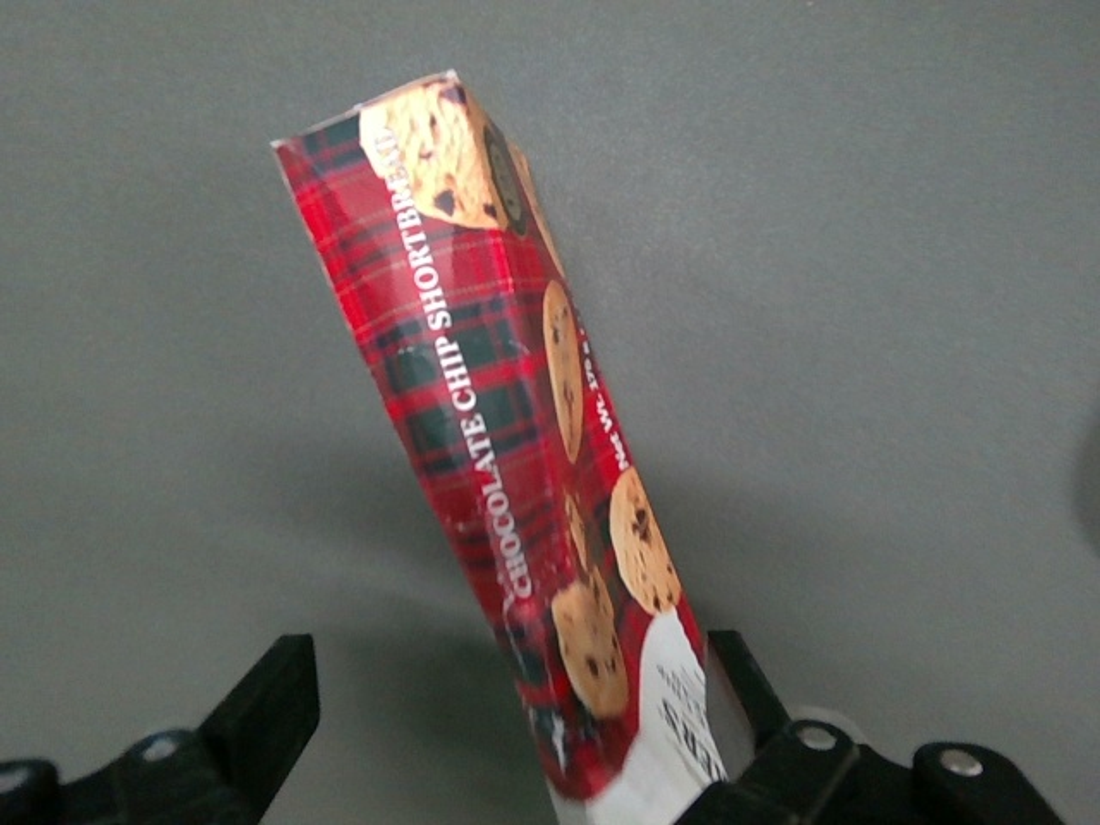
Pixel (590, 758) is 9 cm above the table.
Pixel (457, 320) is 9 cm above the table.
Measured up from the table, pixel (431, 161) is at 9 cm.
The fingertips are 7 cm off the table.
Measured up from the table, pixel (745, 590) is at 0 cm.
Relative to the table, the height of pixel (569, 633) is 8 cm.
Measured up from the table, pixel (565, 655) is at 9 cm.
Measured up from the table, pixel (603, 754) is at 8 cm.
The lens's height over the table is 23 cm.
